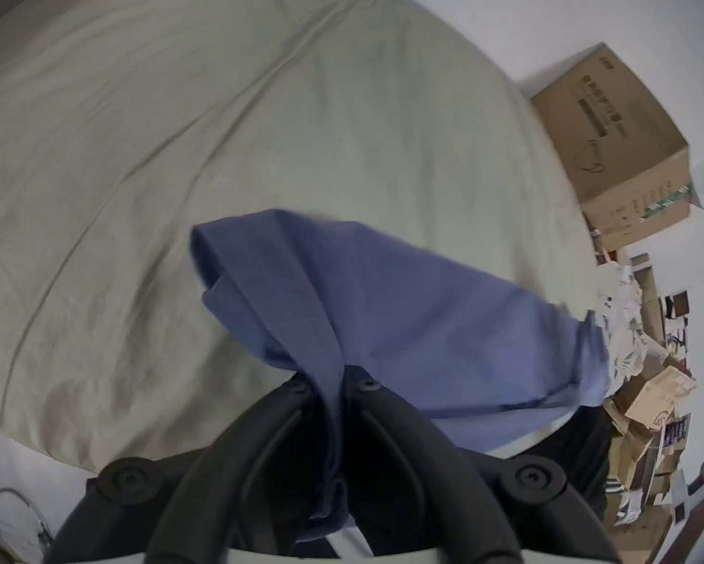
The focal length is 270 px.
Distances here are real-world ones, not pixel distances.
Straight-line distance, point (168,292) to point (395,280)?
about 14.3 cm

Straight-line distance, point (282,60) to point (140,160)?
about 16.9 cm

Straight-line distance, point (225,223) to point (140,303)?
about 6.4 cm

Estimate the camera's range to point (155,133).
about 13.0 cm

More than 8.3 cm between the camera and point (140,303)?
yes

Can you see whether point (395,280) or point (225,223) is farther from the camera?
point (395,280)

